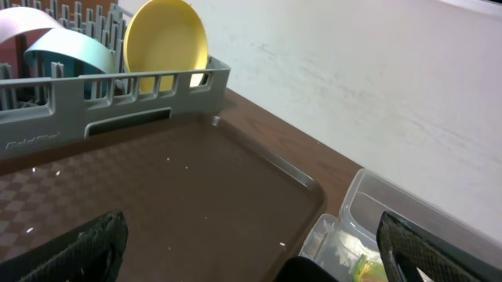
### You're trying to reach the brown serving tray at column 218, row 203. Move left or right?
left

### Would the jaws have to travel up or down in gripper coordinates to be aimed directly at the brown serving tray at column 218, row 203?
down

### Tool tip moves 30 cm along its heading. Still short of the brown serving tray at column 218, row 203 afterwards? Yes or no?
no

